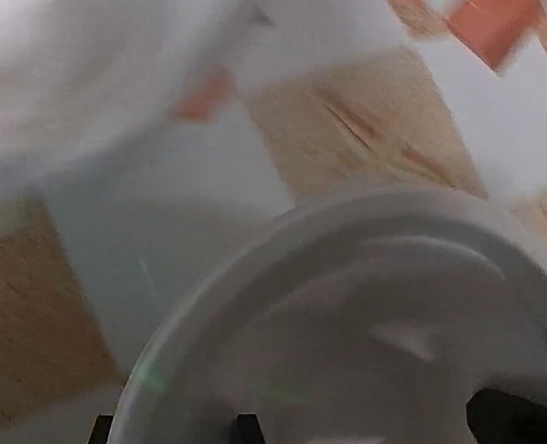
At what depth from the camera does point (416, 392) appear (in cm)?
11.4

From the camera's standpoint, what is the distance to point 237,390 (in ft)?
0.345

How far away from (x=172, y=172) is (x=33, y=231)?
1.67 inches

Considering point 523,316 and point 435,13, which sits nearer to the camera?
point 523,316

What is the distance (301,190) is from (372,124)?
0.102 feet

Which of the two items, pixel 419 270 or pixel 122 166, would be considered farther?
pixel 122 166

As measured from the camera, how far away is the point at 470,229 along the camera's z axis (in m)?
0.088

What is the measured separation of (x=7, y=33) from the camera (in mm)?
124

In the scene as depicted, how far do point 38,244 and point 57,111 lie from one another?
0.129 feet

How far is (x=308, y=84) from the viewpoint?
136 millimetres

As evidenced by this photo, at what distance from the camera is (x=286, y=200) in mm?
131

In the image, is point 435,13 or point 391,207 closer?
point 391,207

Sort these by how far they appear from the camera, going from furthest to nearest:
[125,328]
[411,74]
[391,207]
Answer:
[411,74] > [125,328] > [391,207]

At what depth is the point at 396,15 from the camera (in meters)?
0.144

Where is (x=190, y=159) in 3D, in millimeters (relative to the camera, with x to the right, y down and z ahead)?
(-22, -18, 128)

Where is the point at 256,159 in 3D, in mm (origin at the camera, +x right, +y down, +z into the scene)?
(-4, -18, 131)

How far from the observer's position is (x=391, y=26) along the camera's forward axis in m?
0.143

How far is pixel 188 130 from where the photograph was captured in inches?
5.08

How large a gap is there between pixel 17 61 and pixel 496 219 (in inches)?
5.30

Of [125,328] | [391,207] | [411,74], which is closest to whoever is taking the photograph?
[391,207]

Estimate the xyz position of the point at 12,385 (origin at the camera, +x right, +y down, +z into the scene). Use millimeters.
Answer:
(-74, 45, 113)

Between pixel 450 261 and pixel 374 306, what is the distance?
0.021m

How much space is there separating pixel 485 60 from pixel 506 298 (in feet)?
0.302
